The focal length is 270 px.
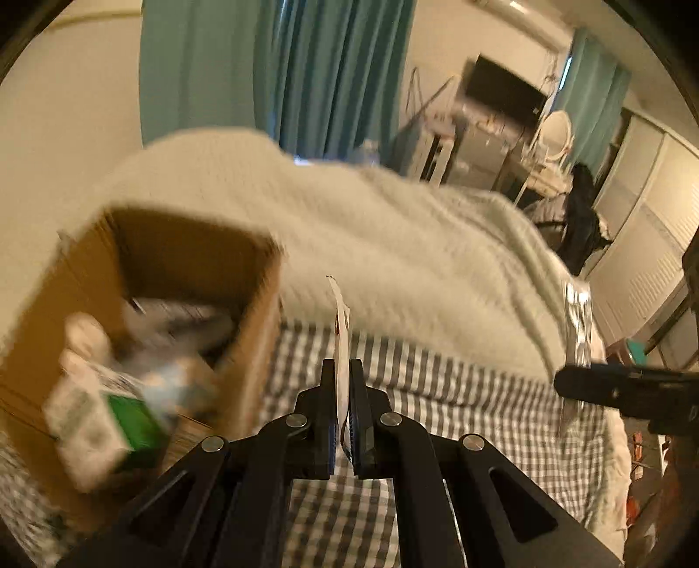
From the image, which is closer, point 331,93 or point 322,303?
point 322,303

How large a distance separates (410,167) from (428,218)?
5.316ft

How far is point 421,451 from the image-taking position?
6.0 cm

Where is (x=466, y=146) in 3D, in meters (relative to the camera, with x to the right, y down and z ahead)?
(0.861, -1.034, 1.491)

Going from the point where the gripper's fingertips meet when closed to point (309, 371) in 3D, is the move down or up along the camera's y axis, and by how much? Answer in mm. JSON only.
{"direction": "down", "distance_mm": 50}

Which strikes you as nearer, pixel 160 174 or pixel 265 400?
pixel 265 400

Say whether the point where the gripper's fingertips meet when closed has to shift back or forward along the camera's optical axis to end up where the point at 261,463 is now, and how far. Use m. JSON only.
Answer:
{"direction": "back", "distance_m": 0.075}

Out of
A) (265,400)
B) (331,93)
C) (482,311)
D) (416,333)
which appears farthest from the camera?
(331,93)

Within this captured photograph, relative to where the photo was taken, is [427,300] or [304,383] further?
[427,300]

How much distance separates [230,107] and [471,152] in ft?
5.046

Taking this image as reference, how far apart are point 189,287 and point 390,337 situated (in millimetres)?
262

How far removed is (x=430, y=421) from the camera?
0.920 feet

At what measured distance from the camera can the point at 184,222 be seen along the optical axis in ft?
0.761

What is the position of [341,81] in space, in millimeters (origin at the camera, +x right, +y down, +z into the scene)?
(3, -1604, 1521)

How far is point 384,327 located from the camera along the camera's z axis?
340 millimetres

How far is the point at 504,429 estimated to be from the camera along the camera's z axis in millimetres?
296

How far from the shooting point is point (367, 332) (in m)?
0.339

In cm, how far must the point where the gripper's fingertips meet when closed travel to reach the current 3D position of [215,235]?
18.8

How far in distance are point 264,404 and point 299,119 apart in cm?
218.8

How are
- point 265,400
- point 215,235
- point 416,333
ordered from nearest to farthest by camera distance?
point 215,235
point 265,400
point 416,333

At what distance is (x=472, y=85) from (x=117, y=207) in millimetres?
2258

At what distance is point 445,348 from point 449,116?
6.766 feet

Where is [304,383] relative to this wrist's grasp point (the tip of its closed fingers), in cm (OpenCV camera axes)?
(-4.1, 6.2, 15.9)

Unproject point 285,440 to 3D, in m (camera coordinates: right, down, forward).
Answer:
(-0.015, 0.039, 0.065)

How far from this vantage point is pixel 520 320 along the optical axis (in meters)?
0.410

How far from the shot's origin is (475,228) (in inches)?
22.11

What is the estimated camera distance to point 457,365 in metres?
0.323
